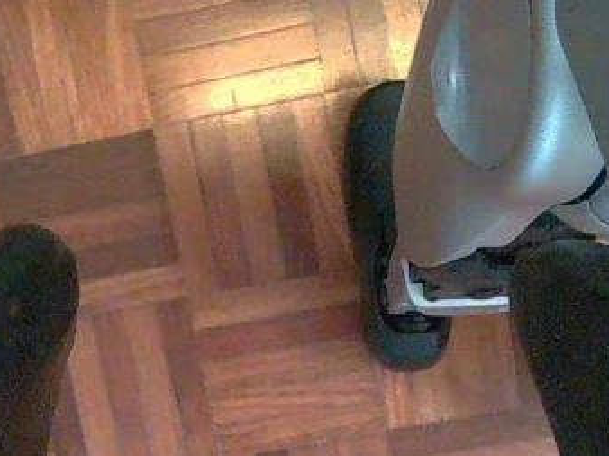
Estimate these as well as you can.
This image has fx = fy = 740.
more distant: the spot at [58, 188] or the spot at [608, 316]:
the spot at [58, 188]
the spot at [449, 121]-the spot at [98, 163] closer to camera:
the spot at [449, 121]
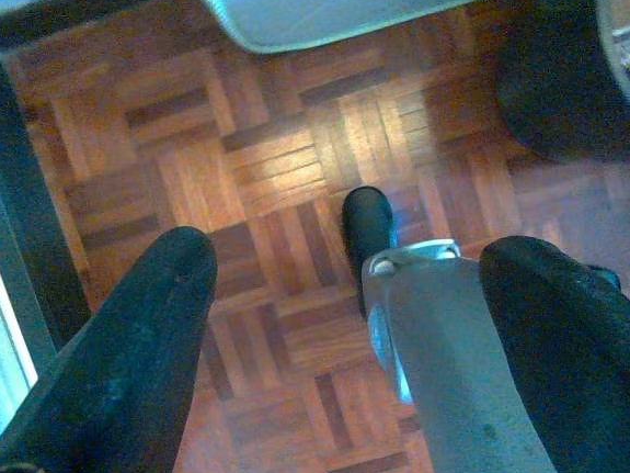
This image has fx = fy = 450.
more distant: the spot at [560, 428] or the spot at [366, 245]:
the spot at [366, 245]
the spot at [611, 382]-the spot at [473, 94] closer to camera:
the spot at [611, 382]
